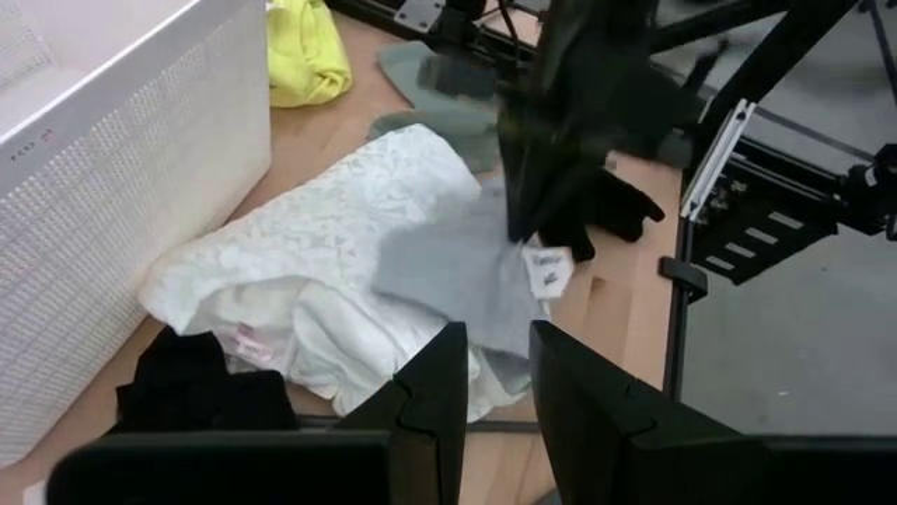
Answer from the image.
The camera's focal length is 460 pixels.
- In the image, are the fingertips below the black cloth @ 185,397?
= no
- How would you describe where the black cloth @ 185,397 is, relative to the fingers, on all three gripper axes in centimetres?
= left: 19.4, then down: 14.0, then forward: 16.0
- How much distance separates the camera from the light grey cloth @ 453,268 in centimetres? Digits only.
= 30.6
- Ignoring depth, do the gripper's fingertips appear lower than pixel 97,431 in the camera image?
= no
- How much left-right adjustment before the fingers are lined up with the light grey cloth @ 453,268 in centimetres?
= left: 1.0
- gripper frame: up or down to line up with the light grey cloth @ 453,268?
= down
